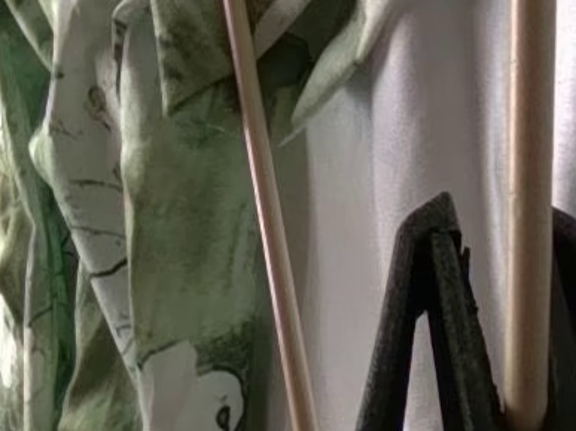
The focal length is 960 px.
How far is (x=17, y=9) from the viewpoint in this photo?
33.4 cm

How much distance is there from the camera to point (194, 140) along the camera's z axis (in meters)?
0.20

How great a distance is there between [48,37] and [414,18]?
7.74 inches

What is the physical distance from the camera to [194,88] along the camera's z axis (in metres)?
0.20

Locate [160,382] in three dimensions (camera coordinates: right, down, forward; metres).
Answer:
(-0.028, 0.038, 0.218)

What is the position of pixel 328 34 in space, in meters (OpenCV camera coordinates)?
(0.008, -0.032, 0.172)

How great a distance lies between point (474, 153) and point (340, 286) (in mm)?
52

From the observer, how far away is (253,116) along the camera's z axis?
19.7cm

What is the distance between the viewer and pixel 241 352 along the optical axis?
224mm

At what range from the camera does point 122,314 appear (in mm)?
285

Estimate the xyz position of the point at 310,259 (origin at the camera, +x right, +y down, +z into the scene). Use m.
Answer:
(0.005, 0.009, 0.199)

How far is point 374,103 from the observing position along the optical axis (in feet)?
0.55

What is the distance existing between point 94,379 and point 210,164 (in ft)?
0.45

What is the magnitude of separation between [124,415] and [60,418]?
0.121 feet

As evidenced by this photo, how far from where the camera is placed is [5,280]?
419mm

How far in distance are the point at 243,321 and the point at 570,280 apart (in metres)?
0.12

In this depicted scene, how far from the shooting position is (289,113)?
0.19 metres
